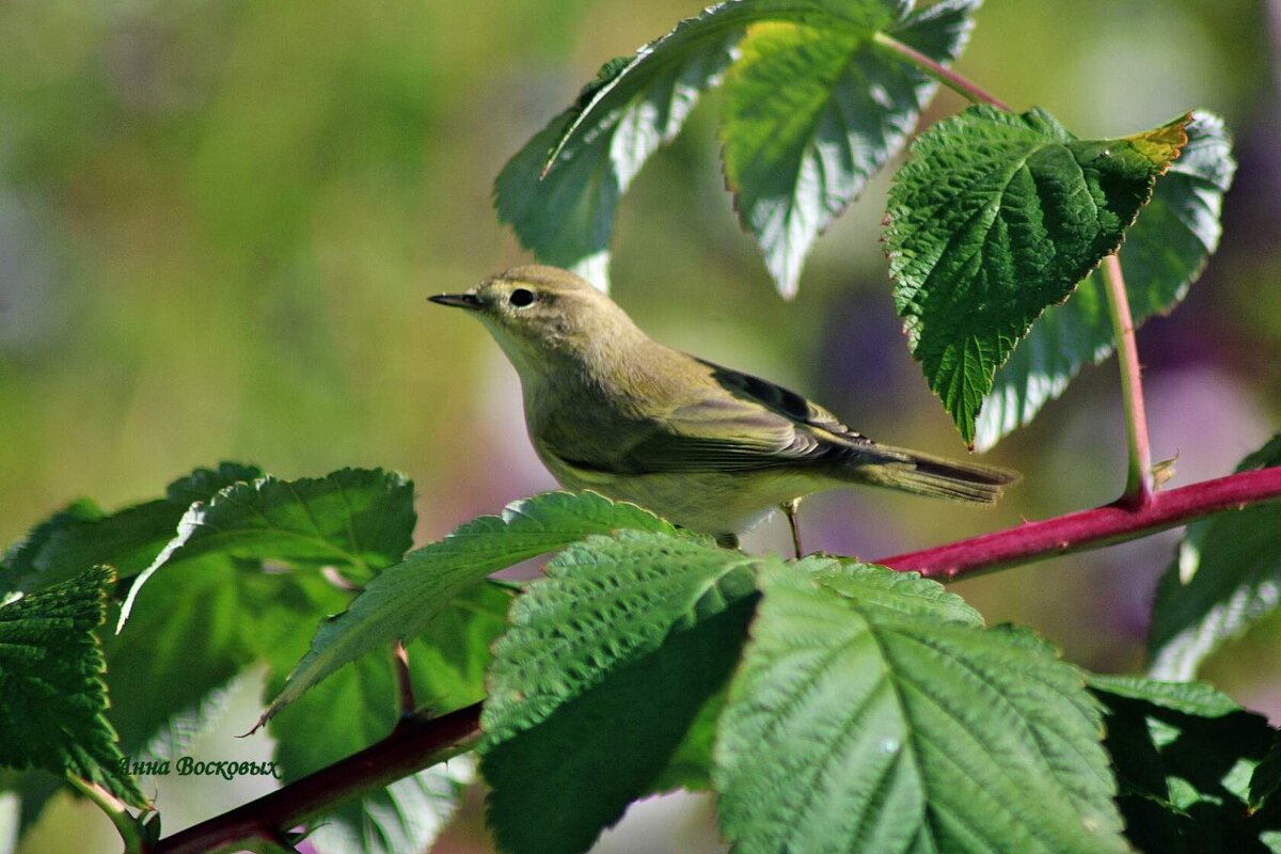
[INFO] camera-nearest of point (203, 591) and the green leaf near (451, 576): the green leaf near (451, 576)
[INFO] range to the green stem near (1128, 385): 14.1 inches
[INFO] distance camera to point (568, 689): 11.6 inches
